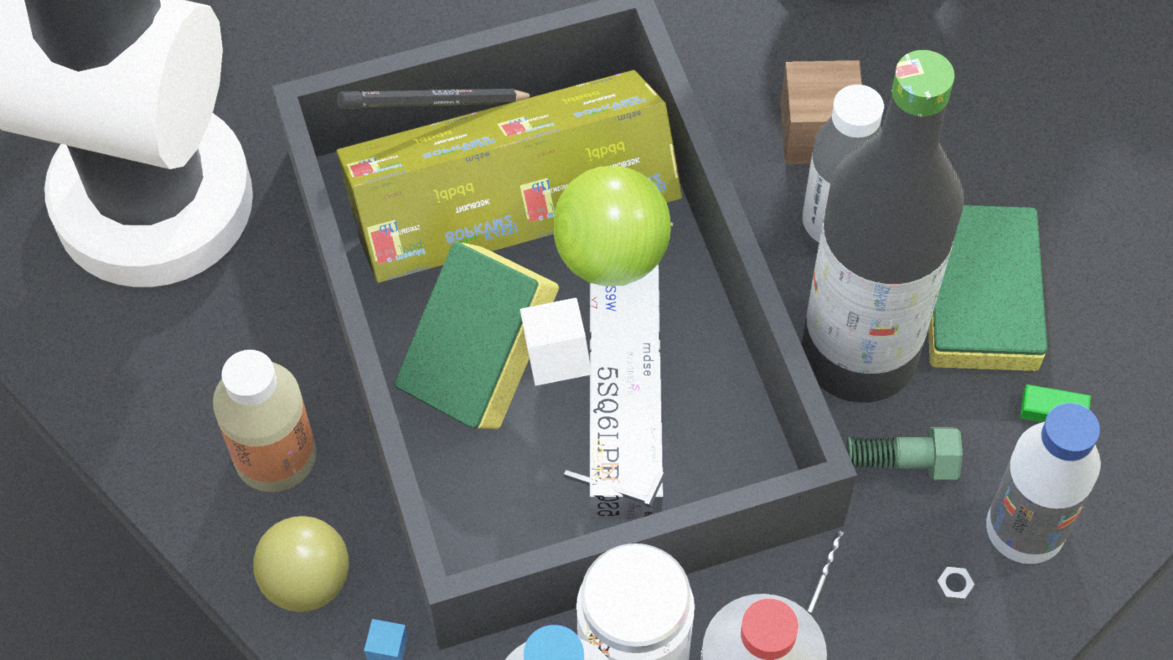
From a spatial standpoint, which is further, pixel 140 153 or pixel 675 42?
pixel 675 42

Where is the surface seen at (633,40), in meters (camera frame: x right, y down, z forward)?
(0.032, -0.198, 1.373)

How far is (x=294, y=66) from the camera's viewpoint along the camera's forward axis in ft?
4.64

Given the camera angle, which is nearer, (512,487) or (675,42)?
(512,487)

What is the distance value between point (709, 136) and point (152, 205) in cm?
36.2

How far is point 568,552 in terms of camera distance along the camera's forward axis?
1152 mm

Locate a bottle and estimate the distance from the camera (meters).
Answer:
[264,422], 1.182 meters

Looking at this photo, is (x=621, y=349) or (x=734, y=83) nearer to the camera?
(x=621, y=349)

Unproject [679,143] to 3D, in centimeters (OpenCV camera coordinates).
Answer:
(6.2, -12.3, 132.6)

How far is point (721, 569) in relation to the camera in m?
1.23

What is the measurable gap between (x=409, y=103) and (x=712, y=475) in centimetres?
30.6

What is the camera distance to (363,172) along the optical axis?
1.26m

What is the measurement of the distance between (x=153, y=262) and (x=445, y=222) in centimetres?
19.5

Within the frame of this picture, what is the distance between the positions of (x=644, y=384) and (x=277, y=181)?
30.6 centimetres

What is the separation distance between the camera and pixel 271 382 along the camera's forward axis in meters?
1.17

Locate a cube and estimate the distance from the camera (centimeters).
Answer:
[555, 342], 119.5 centimeters

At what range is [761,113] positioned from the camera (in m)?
1.39

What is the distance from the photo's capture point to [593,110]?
1286 mm

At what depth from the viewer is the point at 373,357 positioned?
47.81 inches
